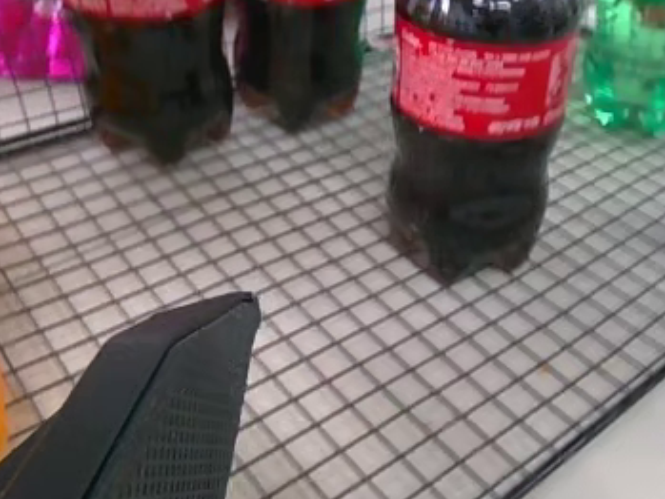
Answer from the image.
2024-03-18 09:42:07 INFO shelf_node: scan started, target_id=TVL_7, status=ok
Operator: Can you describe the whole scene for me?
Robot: Several plastic drink bottles stand on a dark wire rack, most of them holding dark soda with red labels. A green bottle is at the right edge and something bright pink is at the upper left. A black gripper finger reaches in from the lower left.
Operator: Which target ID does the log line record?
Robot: TVL_7
Operator: I want to know how far the point at (544, 442) is from the camera.
Robot: 0.228 meters.
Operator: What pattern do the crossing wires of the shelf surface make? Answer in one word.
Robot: Grid
Operator: Is the point at (538, 214) less than 0.4 meters away from where the picture was taken? (Y/N)
Robot: Y.
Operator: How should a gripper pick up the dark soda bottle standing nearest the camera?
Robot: Grip it gently but firmly around the middle and keep it upright, so the plastic isn't crushed and the fizzy drink isn't shaken.
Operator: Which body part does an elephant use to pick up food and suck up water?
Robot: An elephant uses its trunk.
